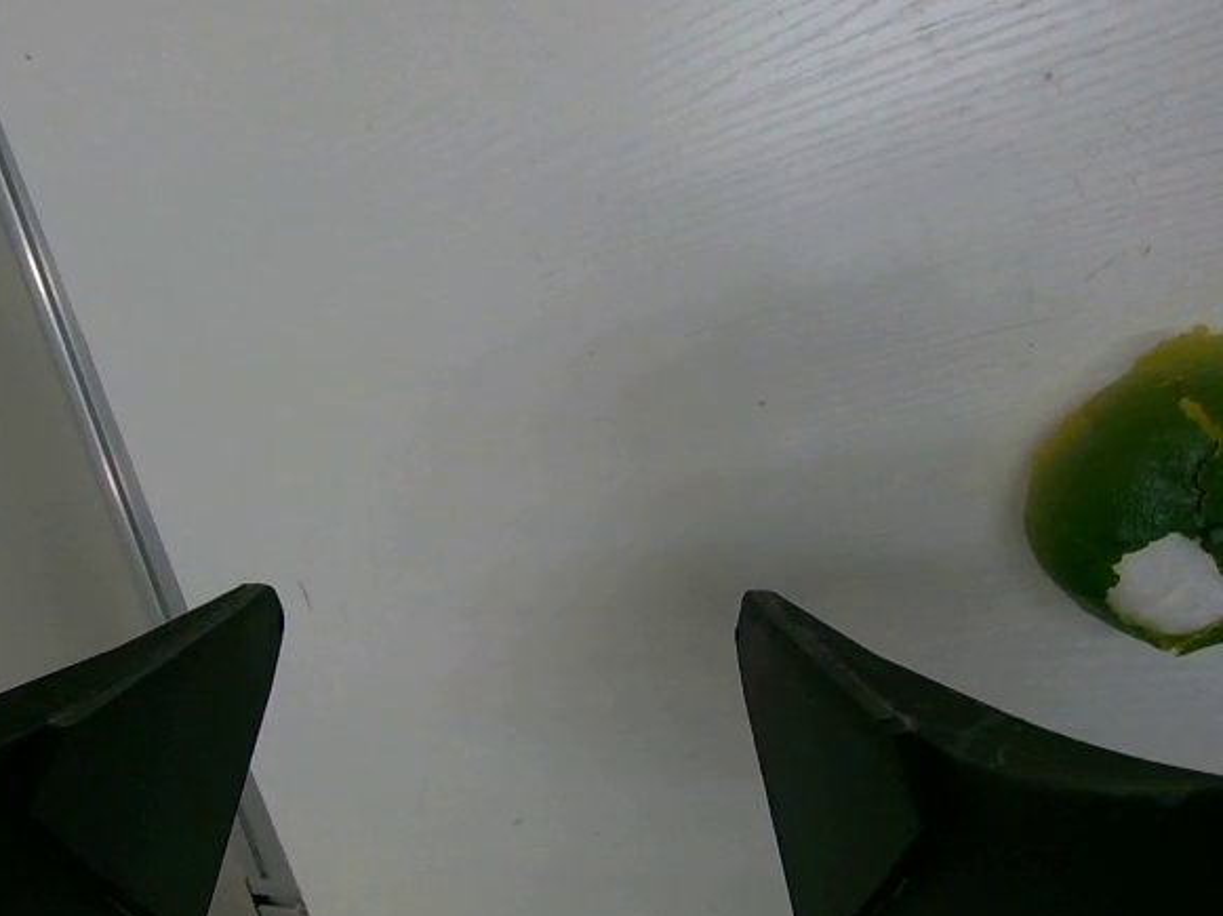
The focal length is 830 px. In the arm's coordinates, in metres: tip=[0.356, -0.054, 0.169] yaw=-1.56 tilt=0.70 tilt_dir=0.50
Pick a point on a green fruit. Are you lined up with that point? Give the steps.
Green fruit: at (1139, 516)
Going straight down, the gripper lands at: (689, 447)
Gap right in the picture ~ 0.121 m
Gap up in the picture ~ 0.002 m
Picture right, in the arm's axes = (cos(yaw), sin(yaw)) = (cos(-1.56), sin(-1.56)) = (0.011, -1.000)
Picture up, in the arm's axes = (-sin(yaw), cos(yaw)) = (1.000, 0.011)
Move = gap right * picture right + gap up * picture up = 0.121 * (0.011, -1.000) + 0.002 * (1.000, 0.011) = (0.003, -0.121) m
Goal = tip + move = (0.356, -0.054) + (0.003, -0.121) = (0.359, -0.175) m
Distance to move = sqrt(0.003**2 + (-0.121)**2) = 0.121 m
Lined up (within 0.02 m)? 0.121 >= 0.02, so no
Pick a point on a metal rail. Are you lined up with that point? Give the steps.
Metal rail: at (76, 380)
Going straight down, the gripper lands at: (689, 447)
Gap right in the picture ~ -0.323 m
Gap up in the picture ~ 0.008 m
Picture right, in the arm's axes = (cos(yaw), sin(yaw)) = (cos(-1.56), sin(-1.56)) = (0.011, -1.000)
Picture up, in the arm's axes = (-sin(yaw), cos(yaw)) = (1.000, 0.011)
Move = gap right * picture right + gap up * picture up = -0.323 * (0.011, -1.000) + 0.008 * (1.000, 0.011) = (0.004, 0.323) m
Goal = tip + move = (0.356, -0.054) + (0.004, 0.323) = (0.360, 0.269) m
Distance to move = sqrt(0.004**2 + 0.323**2) = 0.323 m
Lined up (within 0.02 m)? 0.323 >= 0.02, so no
